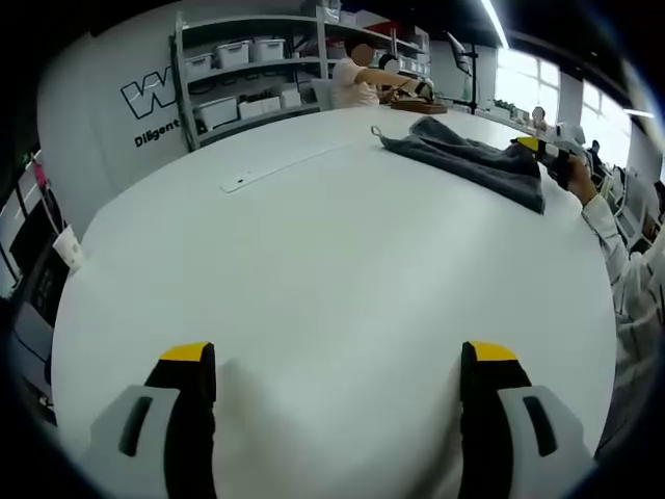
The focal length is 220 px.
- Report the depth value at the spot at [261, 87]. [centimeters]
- 204 centimeters, roughly.
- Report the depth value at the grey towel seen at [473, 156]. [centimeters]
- 35 centimeters, roughly.
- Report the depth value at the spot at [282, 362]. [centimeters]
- 12 centimeters, roughly.
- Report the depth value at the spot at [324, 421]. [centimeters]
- 9 centimeters, roughly.
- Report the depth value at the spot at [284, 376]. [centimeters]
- 12 centimeters, roughly.
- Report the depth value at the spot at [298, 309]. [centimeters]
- 15 centimeters, roughly.
